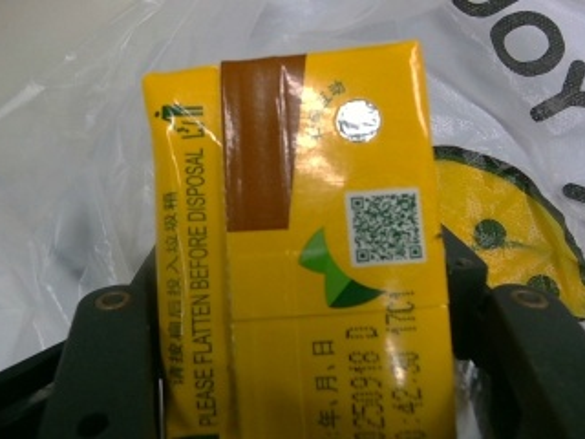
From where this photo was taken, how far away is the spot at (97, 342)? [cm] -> 6.2 centimetres.
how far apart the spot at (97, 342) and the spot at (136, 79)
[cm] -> My estimate is 13.1 centimetres.
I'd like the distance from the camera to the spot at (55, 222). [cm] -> That's 15.8 centimetres.
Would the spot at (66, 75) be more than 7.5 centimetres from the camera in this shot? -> Yep
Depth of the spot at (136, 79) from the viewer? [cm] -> I'd estimate 16.2 centimetres.
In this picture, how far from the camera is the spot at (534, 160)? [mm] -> Maybe 160 millimetres.
